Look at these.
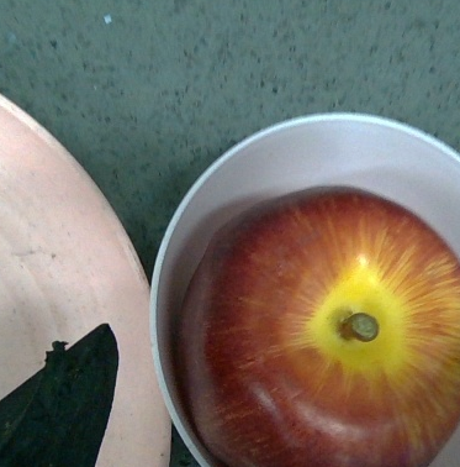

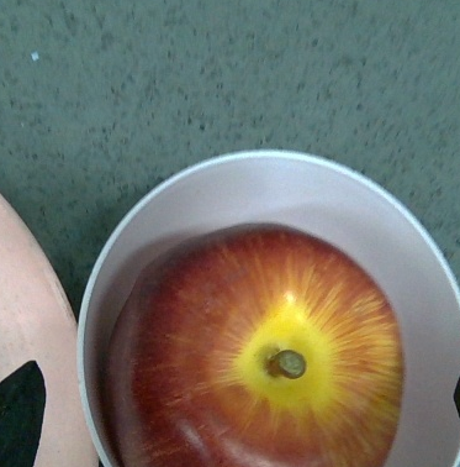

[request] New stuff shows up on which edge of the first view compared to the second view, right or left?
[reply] left
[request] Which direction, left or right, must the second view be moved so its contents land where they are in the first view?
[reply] right
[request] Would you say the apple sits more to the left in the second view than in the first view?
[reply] yes
